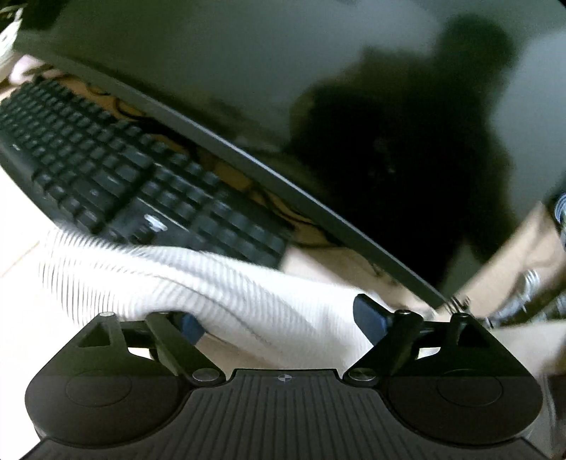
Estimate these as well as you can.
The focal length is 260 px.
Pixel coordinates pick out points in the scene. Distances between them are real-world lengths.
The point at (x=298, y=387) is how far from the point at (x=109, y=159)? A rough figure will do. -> ~23 cm
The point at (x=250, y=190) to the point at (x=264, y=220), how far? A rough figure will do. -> ~4 cm
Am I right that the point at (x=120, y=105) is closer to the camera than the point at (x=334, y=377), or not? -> no
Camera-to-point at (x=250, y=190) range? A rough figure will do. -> ~26 cm
